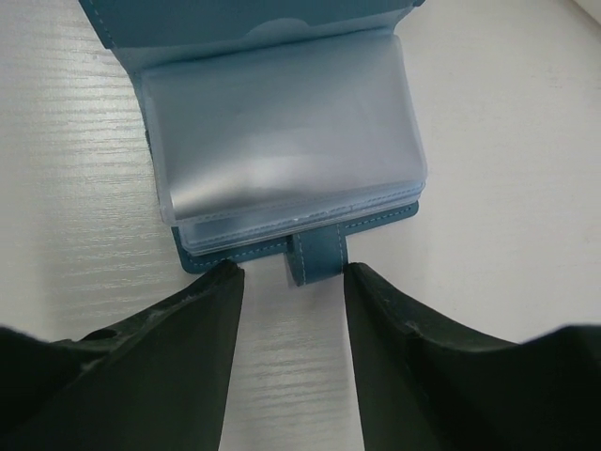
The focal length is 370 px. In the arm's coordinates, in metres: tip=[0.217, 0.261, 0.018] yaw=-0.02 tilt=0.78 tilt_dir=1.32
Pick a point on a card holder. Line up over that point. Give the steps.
Card holder: at (285, 141)
Where the gripper would land: (291, 268)
Gap right in the image ≈ -0.008 m
Gap up in the image ≈ 0.048 m
Image right, in the arm's axes = (cos(yaw), sin(yaw)) = (cos(-0.02), sin(-0.02)) = (1.000, -0.020)
Image up, in the arm's axes = (-sin(yaw), cos(yaw)) = (0.020, 1.000)
Move = gap right × image right + gap up × image up = -0.008 × (1.000, -0.020) + 0.048 × (0.020, 1.000) = (-0.007, 0.048) m
New position = tip + move = (0.217, 0.261) + (-0.007, 0.048) = (0.210, 0.309) m
Distance to move = √((-0.007)² + 0.048²) = 0.049 m
Already lined up (within 0.02 m)? 0.049 ≥ 0.02, so no
